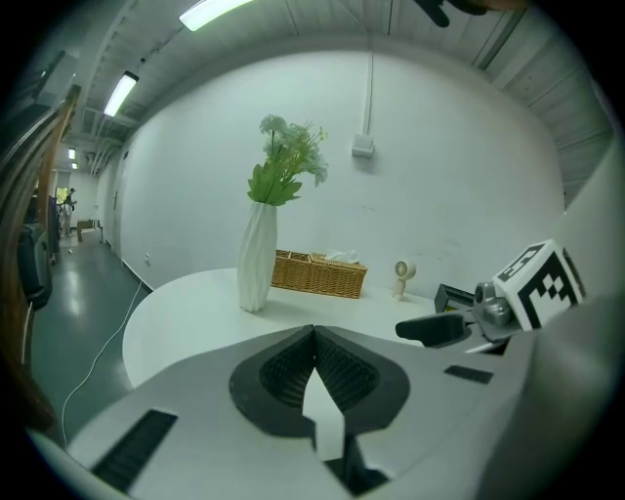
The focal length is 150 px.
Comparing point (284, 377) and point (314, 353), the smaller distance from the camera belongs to point (284, 377).
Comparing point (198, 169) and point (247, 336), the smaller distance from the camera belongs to point (247, 336).
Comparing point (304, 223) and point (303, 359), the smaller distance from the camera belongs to point (303, 359).
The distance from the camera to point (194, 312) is 21.7cm.
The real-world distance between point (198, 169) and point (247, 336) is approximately 109.8cm.
